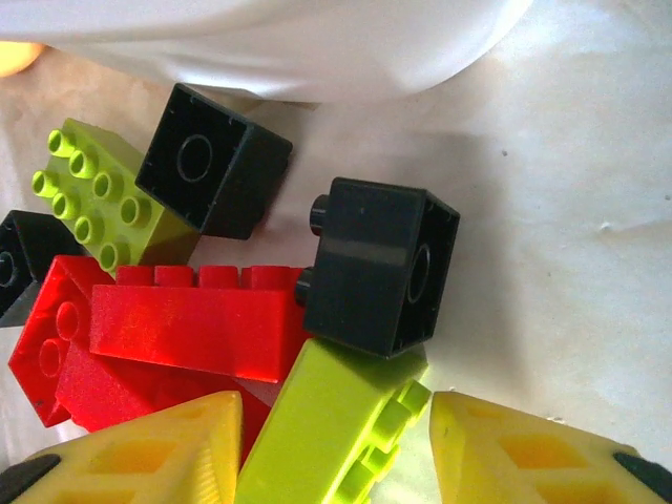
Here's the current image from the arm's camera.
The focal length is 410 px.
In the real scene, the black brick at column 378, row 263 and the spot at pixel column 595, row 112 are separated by 2.3 inches, point to point.
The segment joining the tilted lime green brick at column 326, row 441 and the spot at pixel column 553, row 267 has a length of 2.4 inches.
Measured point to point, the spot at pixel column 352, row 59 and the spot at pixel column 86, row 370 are 4.1 inches apart.
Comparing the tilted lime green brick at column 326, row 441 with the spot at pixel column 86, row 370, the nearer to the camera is the tilted lime green brick at column 326, row 441.
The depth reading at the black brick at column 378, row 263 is 2.9 inches.
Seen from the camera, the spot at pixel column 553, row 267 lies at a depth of 3.5 inches.
